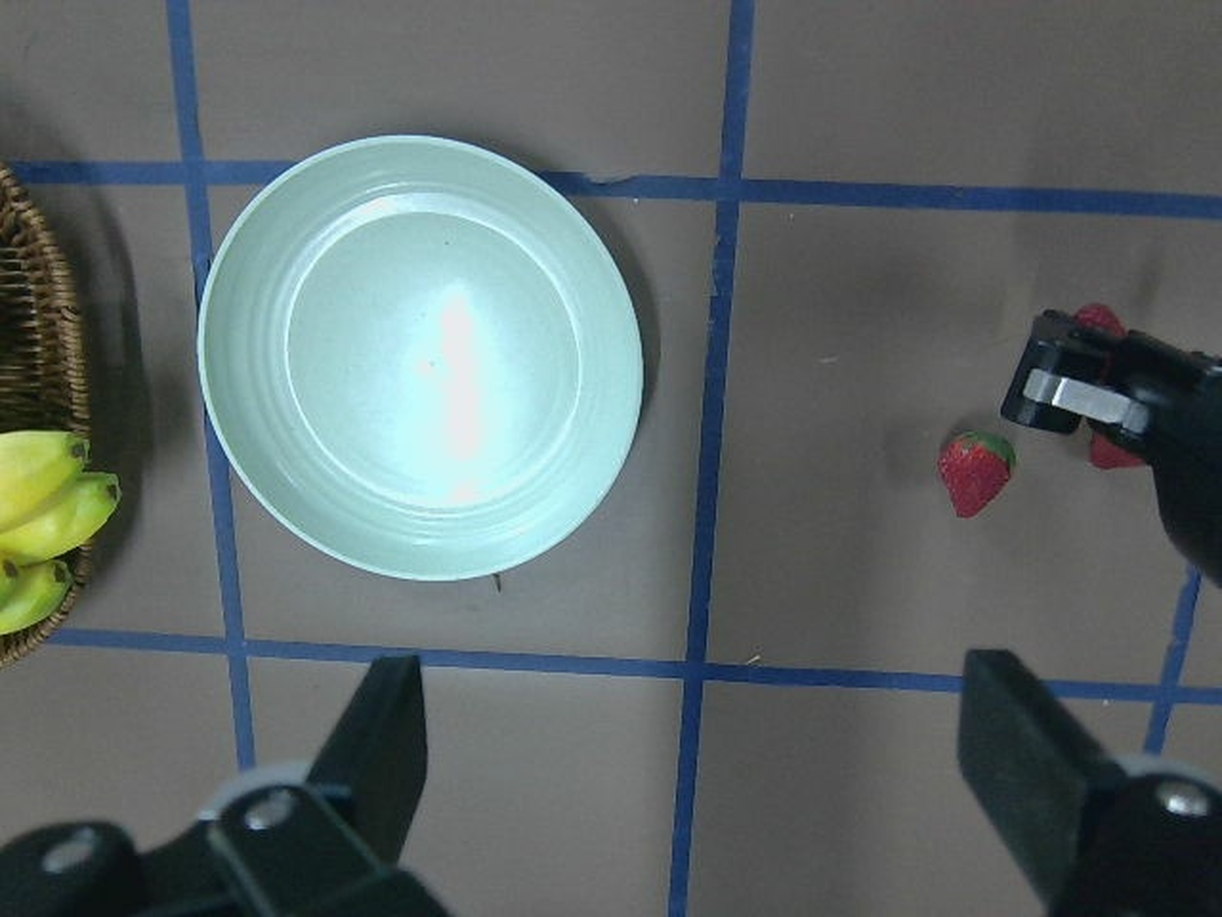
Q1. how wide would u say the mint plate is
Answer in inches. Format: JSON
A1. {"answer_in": 7.8}

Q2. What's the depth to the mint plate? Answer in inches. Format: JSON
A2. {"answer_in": 16.2}

